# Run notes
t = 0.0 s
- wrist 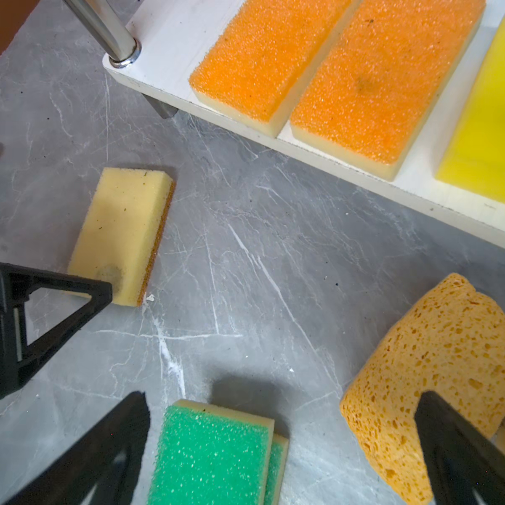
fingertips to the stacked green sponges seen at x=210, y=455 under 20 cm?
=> yes
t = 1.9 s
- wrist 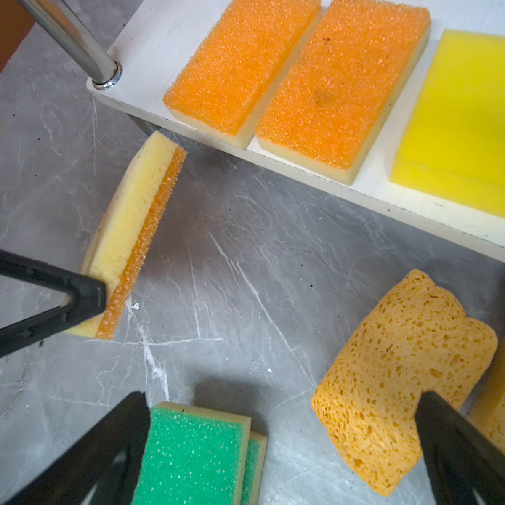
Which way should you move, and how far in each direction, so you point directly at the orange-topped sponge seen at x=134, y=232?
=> left 8.7 cm / up 1.8 cm
